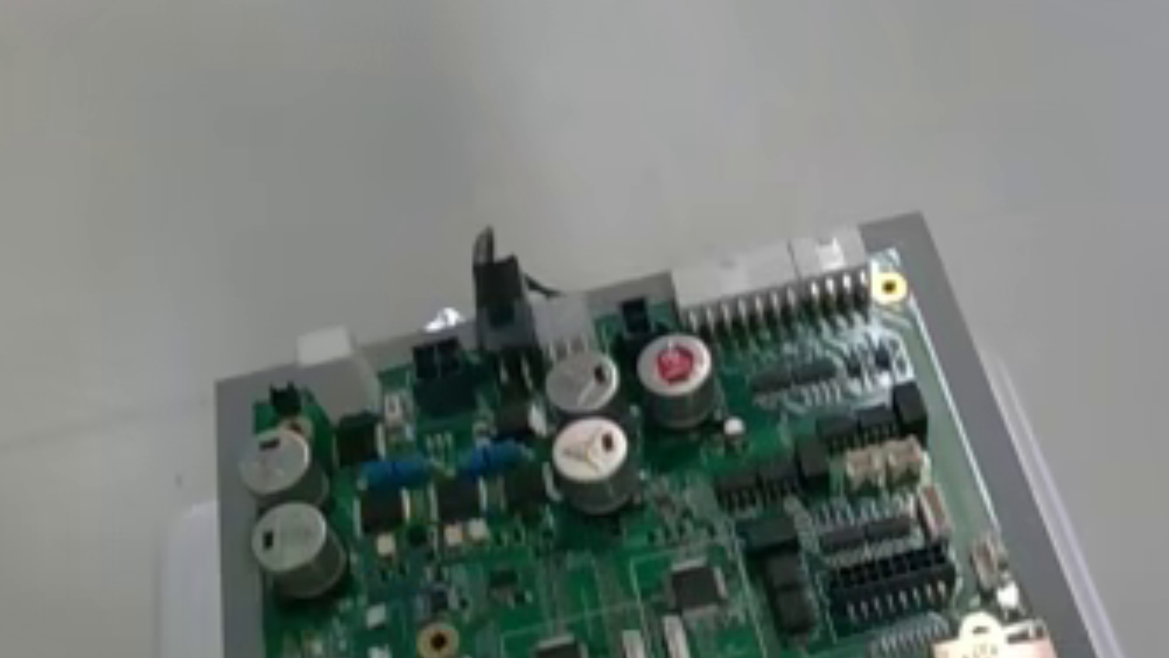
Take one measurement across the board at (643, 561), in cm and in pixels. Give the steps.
Real span ≈ 16.9 cm
Edges: (269, 653), (979, 479)
Span in pixels = √((979 − 269)² + (653 − 479)²) = 731 px
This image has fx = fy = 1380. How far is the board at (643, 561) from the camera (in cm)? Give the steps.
Distance = focal length × real span / span in pixels = 1380 × 16.9 / 731 = 31.9 cm
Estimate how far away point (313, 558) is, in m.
0.311
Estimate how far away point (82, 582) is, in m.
0.502
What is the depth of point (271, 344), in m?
0.553
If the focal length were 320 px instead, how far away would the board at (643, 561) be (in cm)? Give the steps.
Distance = focal length × real span / span in pixels = 320 × 16.9 / 731 = 7.4 cm
